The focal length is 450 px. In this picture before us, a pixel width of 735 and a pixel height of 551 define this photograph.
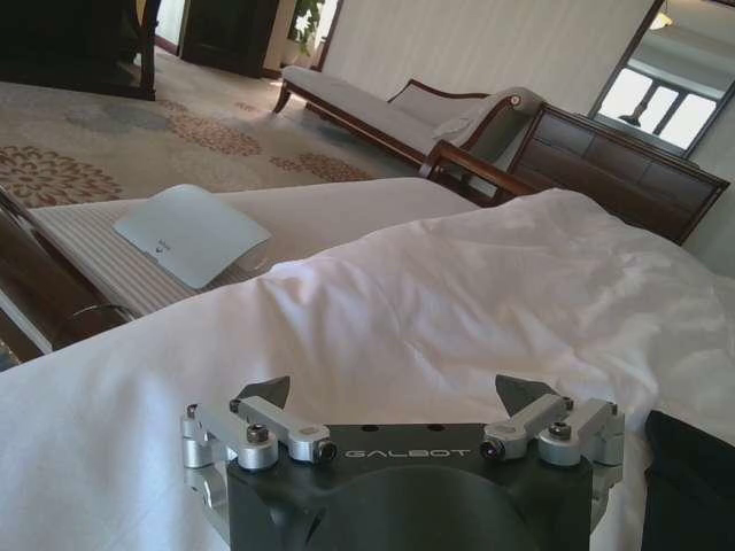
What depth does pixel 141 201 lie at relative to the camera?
74.1 cm

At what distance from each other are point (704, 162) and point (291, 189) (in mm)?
2975

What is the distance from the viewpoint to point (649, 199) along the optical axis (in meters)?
2.676

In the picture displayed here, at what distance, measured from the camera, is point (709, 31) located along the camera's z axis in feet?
8.890

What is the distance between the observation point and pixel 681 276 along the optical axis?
101.7 cm

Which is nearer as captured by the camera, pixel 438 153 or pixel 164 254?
pixel 164 254

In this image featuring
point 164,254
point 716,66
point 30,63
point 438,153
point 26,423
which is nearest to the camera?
point 26,423

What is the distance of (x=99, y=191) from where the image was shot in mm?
1622

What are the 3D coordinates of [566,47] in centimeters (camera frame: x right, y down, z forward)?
(136.5, -162.7, 312.1)

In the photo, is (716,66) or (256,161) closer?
(256,161)

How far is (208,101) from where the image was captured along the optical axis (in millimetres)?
3125

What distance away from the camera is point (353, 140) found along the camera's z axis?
3.690 m

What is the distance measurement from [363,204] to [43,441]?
1.063 meters

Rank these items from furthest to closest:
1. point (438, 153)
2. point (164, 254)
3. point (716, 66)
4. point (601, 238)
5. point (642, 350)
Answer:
point (716, 66) > point (438, 153) > point (601, 238) > point (164, 254) > point (642, 350)

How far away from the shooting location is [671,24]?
9.149 feet

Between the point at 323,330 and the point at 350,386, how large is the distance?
1.80 inches

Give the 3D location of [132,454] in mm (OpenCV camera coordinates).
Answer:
(-104, 76, 197)

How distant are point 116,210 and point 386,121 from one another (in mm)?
2655

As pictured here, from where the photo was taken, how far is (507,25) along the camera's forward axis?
327.9 cm

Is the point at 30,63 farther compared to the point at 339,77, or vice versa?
the point at 339,77

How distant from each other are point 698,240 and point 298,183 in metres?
2.634

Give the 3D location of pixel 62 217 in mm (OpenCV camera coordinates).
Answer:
(-434, -91, 634)

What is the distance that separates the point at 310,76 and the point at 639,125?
233.1 cm
